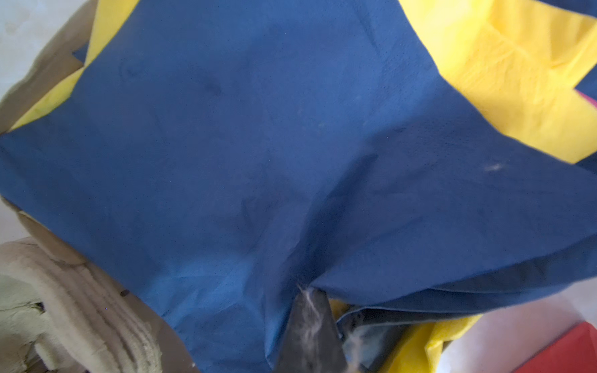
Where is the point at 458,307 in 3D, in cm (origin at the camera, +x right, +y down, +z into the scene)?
(7.2, 5.1, 10.0)

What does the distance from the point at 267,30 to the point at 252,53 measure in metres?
0.012

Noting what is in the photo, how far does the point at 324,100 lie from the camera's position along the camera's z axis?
10.8 centimetres

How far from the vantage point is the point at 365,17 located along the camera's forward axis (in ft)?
0.333

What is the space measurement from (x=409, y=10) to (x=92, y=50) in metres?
0.148

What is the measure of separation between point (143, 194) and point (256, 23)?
9.5cm

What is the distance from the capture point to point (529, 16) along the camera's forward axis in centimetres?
8.8

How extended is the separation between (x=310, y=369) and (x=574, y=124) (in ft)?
0.431

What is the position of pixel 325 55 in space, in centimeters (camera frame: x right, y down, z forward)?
(1.3, -5.8, 10.4)

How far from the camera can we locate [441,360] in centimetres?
17.0

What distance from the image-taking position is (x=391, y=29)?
0.335 feet

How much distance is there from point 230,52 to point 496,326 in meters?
0.251

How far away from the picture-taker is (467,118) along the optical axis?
0.102 m

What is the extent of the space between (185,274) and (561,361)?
0.260 metres

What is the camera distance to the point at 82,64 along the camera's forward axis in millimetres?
108

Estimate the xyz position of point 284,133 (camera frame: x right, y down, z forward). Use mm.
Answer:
(-7, -25, 112)

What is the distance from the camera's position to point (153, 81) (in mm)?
110

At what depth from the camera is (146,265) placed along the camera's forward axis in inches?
4.38
